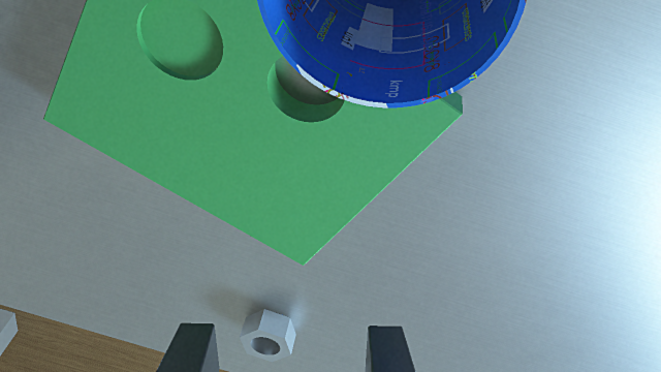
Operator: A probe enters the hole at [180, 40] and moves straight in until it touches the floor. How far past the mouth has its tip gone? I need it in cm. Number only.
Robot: 0.3
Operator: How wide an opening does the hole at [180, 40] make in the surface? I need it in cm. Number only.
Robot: 3.0
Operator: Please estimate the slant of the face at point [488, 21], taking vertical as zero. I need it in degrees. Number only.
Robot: 3
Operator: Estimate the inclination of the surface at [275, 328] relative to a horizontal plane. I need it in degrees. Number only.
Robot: 89
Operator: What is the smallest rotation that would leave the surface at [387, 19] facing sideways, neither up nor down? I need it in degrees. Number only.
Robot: 9
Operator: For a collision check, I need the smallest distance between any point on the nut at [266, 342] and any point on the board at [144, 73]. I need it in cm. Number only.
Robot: 5.7
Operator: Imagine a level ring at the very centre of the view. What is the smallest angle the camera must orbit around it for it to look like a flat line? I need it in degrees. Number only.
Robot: 49
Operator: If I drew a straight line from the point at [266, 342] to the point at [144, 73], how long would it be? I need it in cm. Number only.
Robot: 17.1
